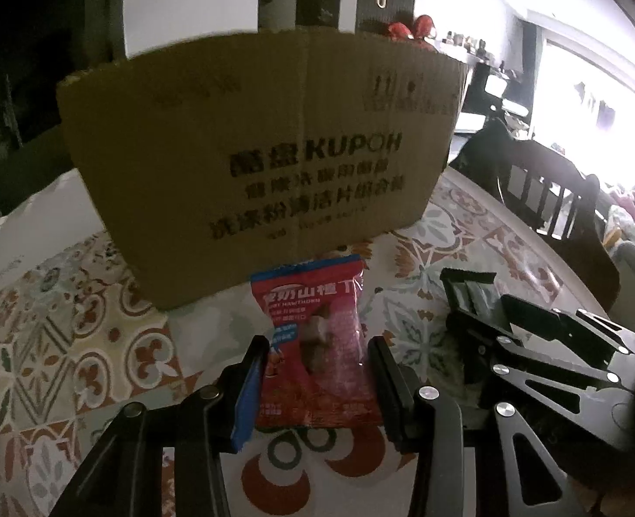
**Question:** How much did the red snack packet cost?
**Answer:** Can't tell from the photo.

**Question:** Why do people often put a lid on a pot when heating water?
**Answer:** A lid traps heat and steam, so the water boils faster.

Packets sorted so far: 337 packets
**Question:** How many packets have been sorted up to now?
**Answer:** 337 packets.

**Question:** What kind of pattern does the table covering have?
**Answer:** Ornate floral and geometric tiles.

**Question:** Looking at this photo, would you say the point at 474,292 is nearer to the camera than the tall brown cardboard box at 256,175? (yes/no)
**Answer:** no

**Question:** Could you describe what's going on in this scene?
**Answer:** Black gripper jaws are positioned around a red packet on a table with a patterned tile-like covering. A brown cardboard box with printed Chinese text stands behind it, and another black gripper is on the right. In the background there is a dark wooden chair and a bright window.

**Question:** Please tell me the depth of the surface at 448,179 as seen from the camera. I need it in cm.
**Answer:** 30.3 centimeters

